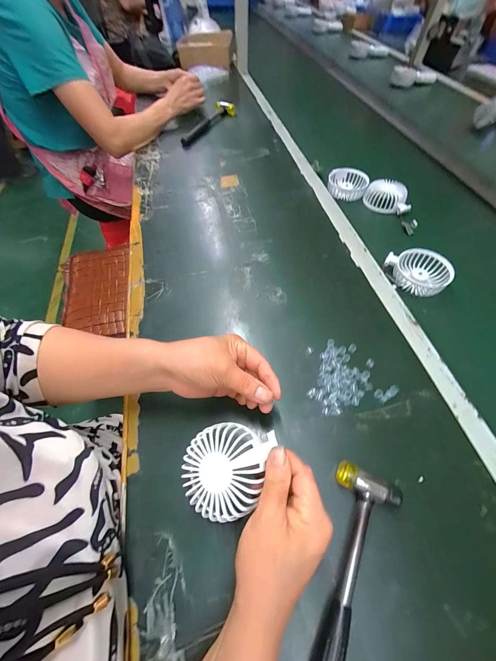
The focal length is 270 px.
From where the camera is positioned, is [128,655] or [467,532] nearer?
[128,655]

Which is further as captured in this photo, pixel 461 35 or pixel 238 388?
pixel 461 35

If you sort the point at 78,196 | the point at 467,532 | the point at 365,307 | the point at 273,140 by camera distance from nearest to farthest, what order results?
the point at 467,532 < the point at 365,307 < the point at 273,140 < the point at 78,196

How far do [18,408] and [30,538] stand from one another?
0.119m

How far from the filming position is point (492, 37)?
1.179 metres

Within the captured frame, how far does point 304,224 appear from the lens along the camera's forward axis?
53.4cm

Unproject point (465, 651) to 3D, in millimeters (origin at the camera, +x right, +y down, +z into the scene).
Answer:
(184, 271, 225)

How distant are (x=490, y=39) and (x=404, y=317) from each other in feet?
5.607

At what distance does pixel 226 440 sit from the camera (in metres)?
0.262

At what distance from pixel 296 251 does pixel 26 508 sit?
48.0cm

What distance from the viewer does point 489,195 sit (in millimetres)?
643

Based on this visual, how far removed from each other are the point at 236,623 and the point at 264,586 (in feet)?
0.120

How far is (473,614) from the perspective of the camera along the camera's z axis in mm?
238

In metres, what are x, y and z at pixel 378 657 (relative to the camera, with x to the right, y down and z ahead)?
(0.111, 0.277, 0.226)

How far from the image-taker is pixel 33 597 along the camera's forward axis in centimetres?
17.5

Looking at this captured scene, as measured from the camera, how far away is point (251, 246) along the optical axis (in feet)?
1.665

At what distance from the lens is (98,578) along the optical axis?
0.209 m

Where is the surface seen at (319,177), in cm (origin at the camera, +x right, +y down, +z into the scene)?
(17.6, -37.4, 65.3)

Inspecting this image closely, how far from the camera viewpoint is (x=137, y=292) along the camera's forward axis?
458 millimetres

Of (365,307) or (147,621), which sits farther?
(365,307)

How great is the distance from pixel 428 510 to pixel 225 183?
689mm

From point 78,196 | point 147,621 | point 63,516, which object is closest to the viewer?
point 63,516
